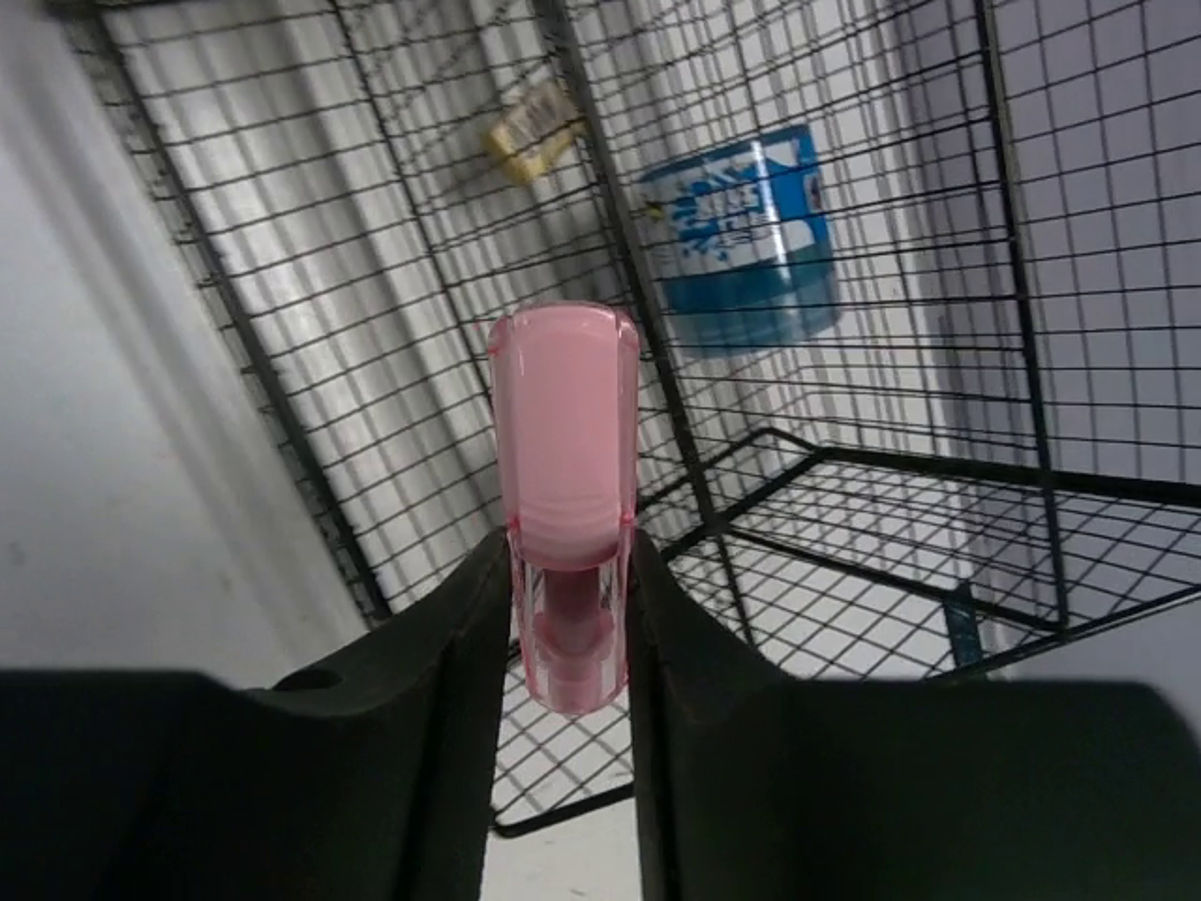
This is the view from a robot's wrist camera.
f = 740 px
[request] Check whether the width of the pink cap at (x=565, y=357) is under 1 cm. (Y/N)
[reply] N.
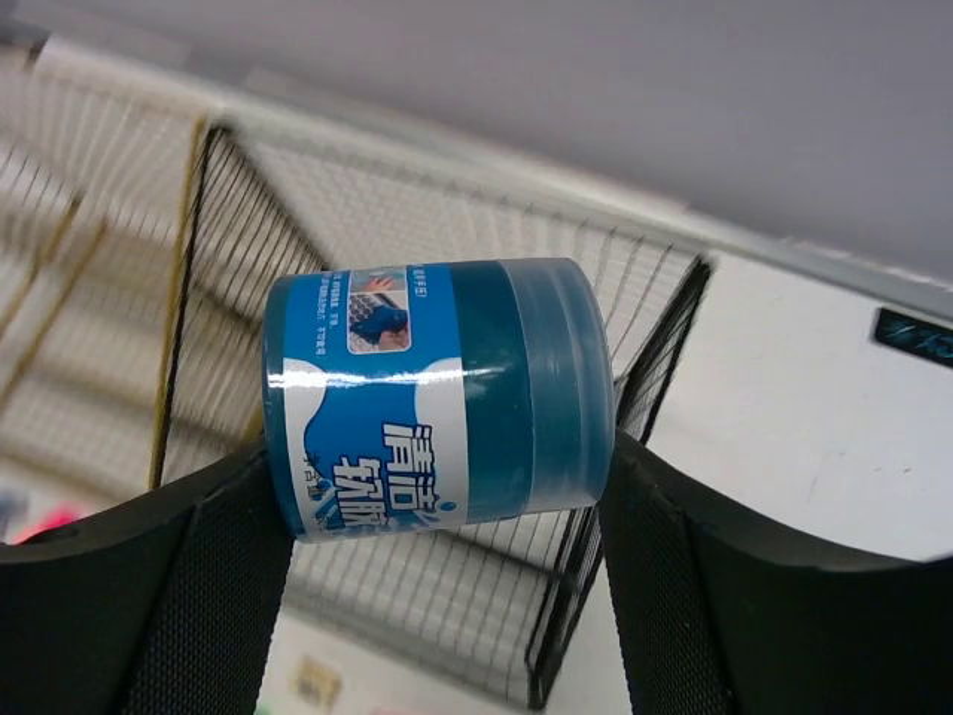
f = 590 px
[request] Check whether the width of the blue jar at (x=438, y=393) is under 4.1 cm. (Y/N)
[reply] N.
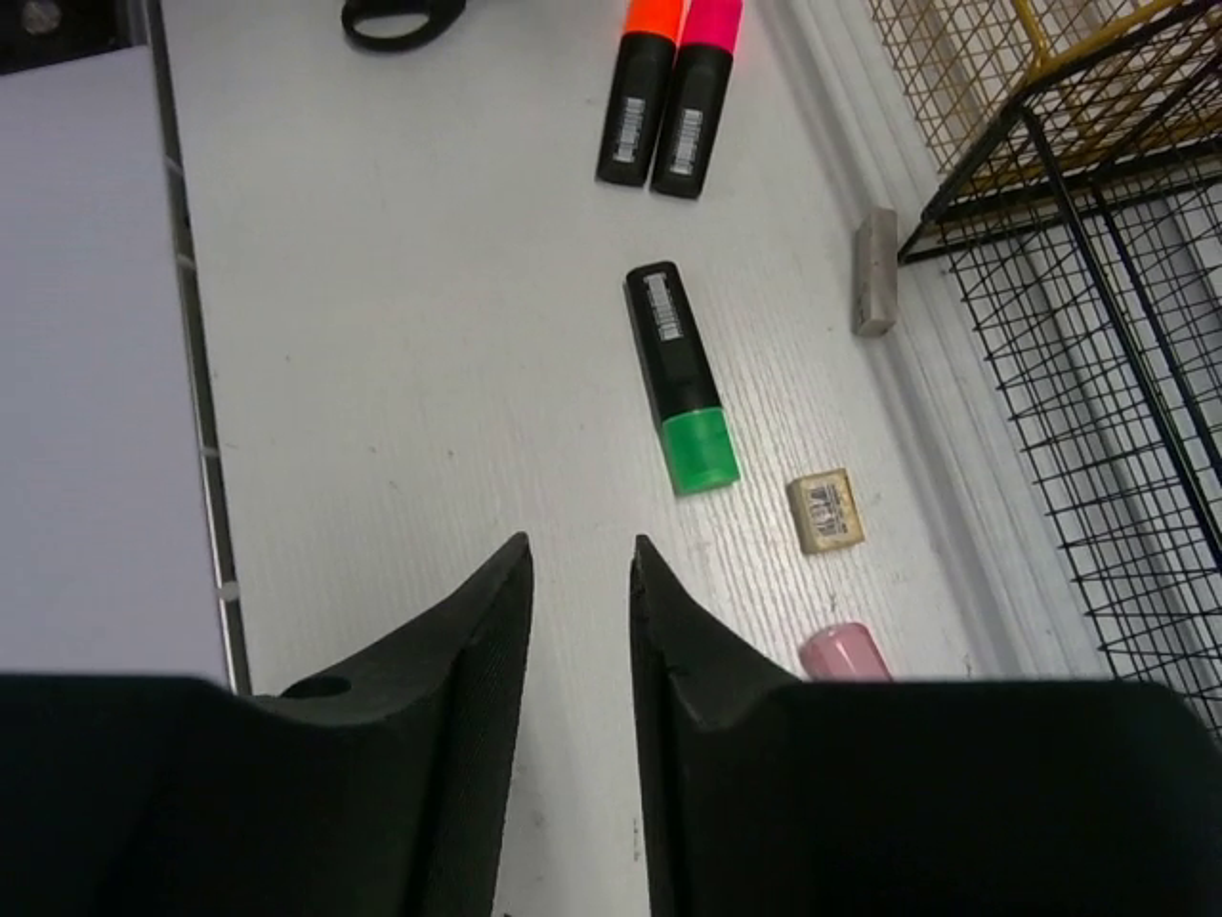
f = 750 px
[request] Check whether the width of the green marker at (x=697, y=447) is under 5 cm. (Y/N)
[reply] Y.
